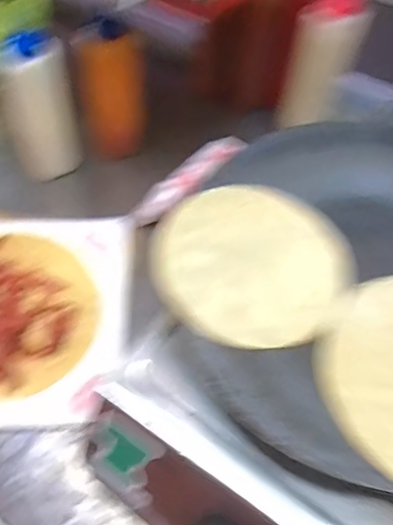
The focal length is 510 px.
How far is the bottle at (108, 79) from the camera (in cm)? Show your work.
Edges: (101, 16), (126, 157)
Physical size ≈ 18.2 cm
Size in pixels = √((126 − 101)² + (157 − 16)²) = 143 px
Depth = focal length × physical size ÷ size in pixels = 510 × 18.2 ÷ 143 = 64.9 cm
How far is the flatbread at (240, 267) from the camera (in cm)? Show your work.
Edges: (150, 267), (355, 267)
Physical size ≈ 17.1 cm
Size in pixels = 355 − 150 = 205 px
Depth = focal length × physical size ÷ size in pixels = 510 × 17.1 ÷ 205 = 42.5 cm
